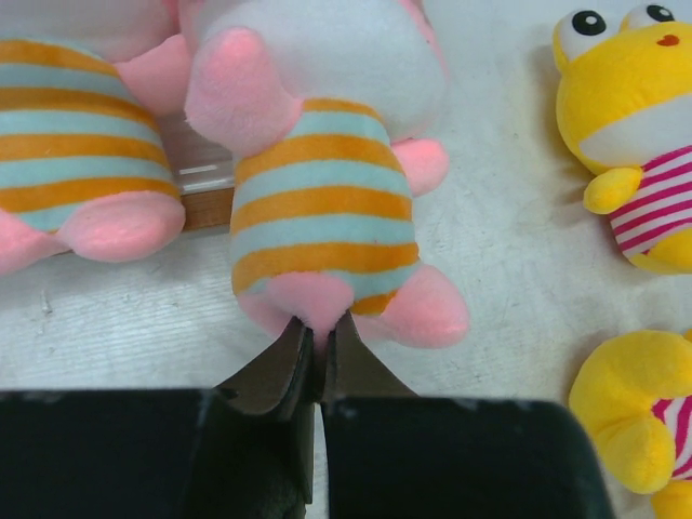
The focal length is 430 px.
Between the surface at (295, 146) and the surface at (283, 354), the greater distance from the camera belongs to the surface at (295, 146).
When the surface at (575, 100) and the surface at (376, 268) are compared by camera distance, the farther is the surface at (575, 100).
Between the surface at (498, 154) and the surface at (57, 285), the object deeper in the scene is the surface at (498, 154).
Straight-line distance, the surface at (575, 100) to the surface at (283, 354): 28.8 cm.
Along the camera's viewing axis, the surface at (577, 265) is 32.0 cm out.
